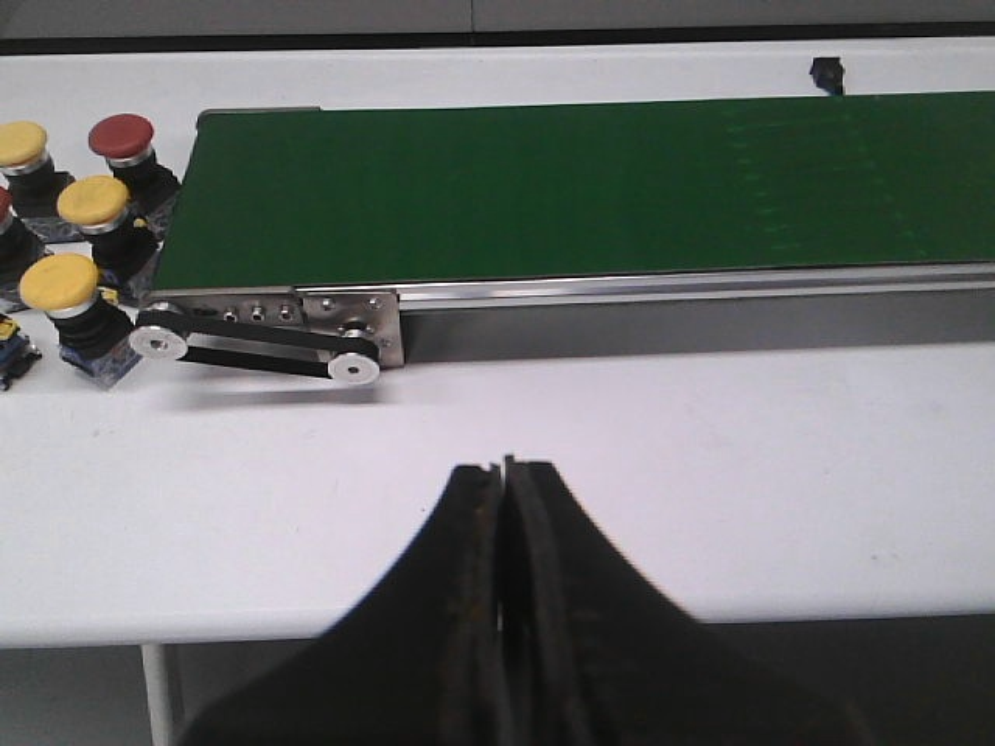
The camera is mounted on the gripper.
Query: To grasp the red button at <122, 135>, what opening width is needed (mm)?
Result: 37 mm
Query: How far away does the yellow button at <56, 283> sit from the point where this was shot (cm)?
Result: 39.5 cm
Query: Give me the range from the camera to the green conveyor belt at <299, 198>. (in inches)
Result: 17.3 in
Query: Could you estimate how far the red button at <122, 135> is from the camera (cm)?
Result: 46.7 cm
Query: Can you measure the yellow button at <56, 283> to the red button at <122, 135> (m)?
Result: 0.119 m
